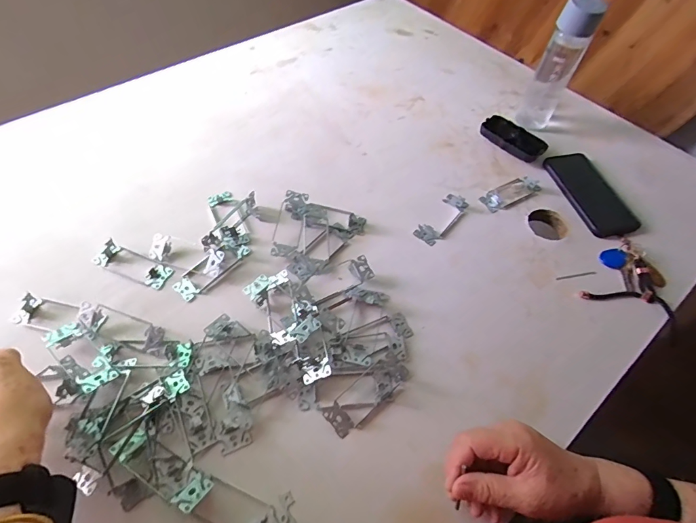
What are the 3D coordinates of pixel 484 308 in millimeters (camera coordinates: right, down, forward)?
(170, 59, 494)

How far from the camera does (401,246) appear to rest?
21.74 inches

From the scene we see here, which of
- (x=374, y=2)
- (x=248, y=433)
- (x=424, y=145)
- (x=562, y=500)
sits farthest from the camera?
(x=374, y=2)

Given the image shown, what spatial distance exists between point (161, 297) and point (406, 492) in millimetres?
361

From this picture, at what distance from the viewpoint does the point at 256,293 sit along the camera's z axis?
47.5cm

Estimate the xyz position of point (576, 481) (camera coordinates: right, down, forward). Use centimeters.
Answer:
(19.4, 18.6, 33.6)

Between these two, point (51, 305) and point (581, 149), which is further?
point (581, 149)

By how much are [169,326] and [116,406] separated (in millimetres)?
104

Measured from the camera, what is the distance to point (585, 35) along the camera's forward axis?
54.3cm

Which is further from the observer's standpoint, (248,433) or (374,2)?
(374,2)

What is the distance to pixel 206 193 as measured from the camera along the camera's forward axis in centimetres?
59.3

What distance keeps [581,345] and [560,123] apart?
16.01 inches

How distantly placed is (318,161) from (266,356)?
32.7 cm

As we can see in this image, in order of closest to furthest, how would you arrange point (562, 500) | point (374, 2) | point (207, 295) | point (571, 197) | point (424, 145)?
1. point (562, 500)
2. point (207, 295)
3. point (571, 197)
4. point (424, 145)
5. point (374, 2)

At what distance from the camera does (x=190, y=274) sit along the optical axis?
51.2cm

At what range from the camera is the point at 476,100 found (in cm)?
72.6

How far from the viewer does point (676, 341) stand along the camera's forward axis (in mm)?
493

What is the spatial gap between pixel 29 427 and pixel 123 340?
16.8cm

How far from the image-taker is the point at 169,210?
22.51 inches

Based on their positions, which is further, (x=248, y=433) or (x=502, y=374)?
(x=502, y=374)

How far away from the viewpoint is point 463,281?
0.52 meters

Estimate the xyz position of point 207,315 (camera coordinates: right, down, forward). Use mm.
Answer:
(-174, 67, 488)

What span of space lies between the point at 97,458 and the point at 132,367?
9.2cm
